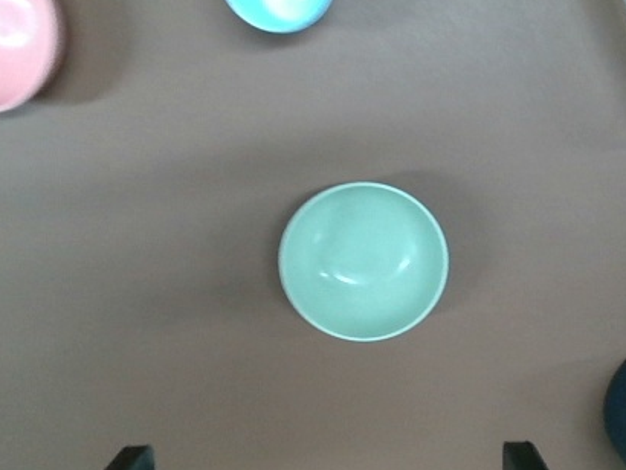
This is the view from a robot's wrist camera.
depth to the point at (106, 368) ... 580 mm
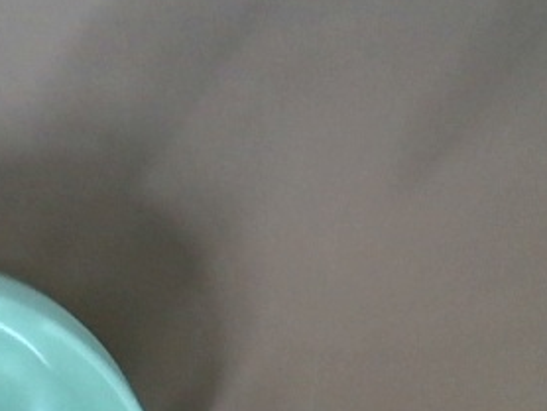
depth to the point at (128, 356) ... 254 mm
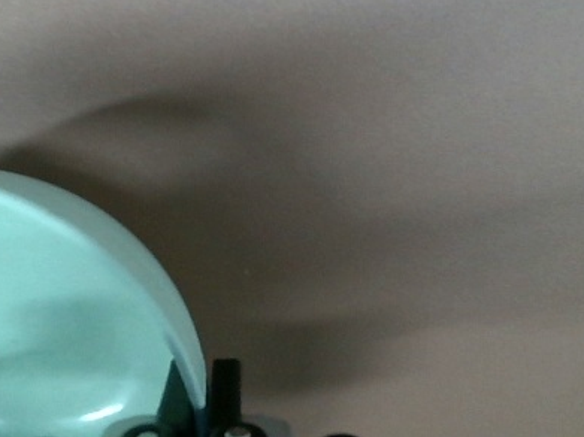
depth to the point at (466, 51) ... 153 mm
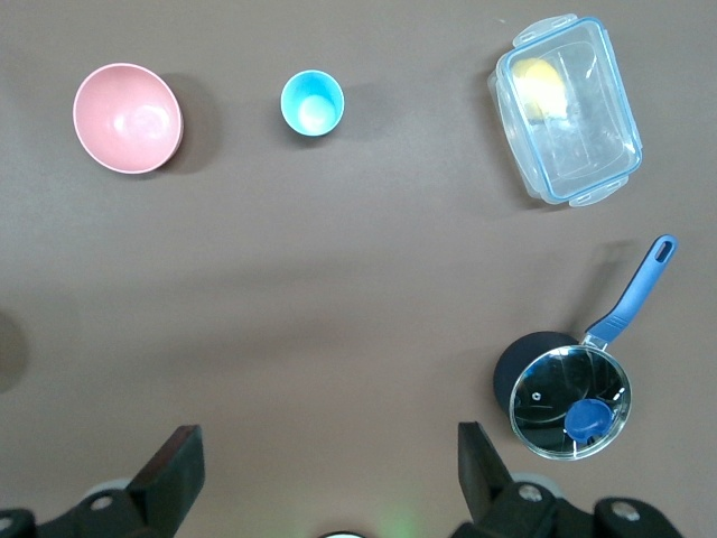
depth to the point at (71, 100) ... 589 mm
